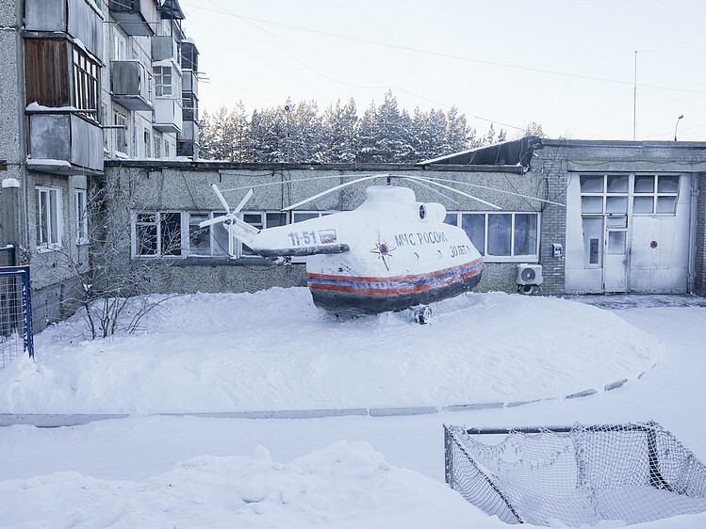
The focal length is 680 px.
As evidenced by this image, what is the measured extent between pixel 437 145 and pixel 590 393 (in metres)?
46.3

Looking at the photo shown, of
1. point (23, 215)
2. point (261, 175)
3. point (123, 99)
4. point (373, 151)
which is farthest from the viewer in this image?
point (373, 151)

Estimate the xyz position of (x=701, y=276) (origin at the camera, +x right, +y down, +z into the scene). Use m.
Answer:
(9.13, 0.31, 17.89)

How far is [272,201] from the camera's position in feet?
52.7

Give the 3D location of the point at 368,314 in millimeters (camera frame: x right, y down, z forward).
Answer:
(267, 896, 12044)

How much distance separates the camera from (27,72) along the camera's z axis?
11676 mm

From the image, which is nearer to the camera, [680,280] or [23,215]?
[23,215]

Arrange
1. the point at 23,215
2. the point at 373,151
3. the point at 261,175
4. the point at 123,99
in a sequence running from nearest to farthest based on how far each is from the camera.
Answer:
the point at 23,215, the point at 261,175, the point at 123,99, the point at 373,151

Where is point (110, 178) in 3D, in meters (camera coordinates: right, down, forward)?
(-5.54, -1.97, 15.42)

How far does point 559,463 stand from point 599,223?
13085 millimetres

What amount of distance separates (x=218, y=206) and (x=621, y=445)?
37.9 feet

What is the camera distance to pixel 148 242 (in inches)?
618

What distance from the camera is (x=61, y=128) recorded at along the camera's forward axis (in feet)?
38.5

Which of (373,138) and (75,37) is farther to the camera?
(373,138)

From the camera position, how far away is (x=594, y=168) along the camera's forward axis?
17593 millimetres

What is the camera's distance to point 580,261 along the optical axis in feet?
58.6

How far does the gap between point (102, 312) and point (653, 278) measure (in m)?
14.1

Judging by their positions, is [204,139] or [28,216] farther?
[204,139]

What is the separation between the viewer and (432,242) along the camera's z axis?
12945mm

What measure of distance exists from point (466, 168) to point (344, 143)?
42065 mm

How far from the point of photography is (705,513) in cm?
412

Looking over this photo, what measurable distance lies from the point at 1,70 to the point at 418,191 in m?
9.34

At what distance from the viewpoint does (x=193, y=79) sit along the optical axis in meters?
31.9
